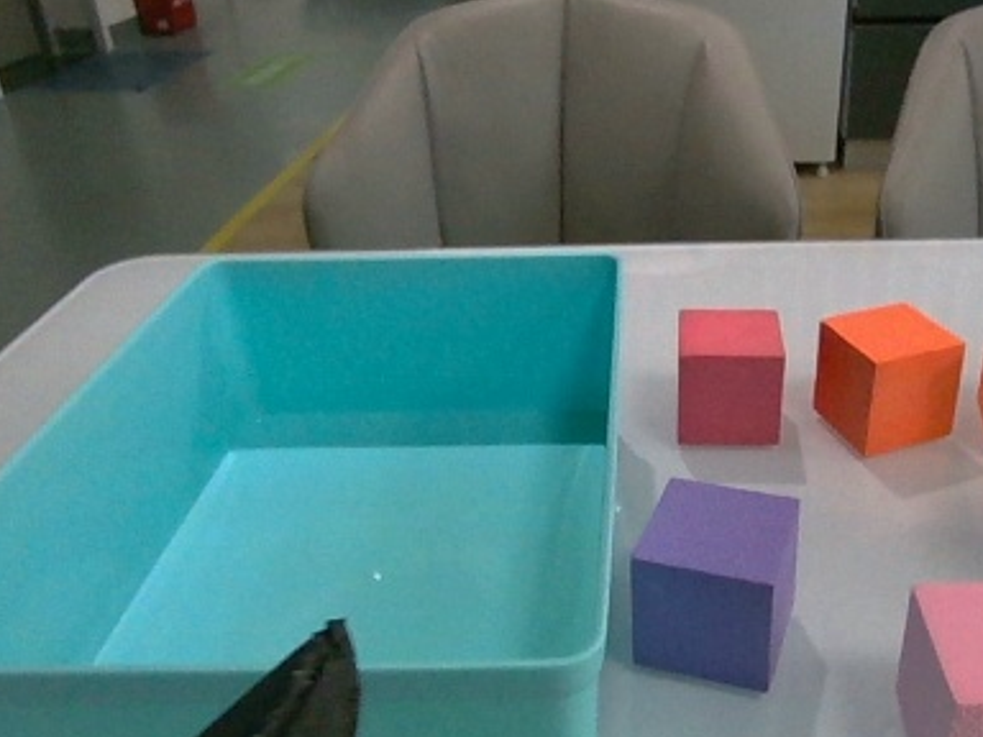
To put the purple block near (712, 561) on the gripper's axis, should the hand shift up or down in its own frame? Go down.
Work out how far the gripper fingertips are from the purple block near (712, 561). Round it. Close to 31 cm.
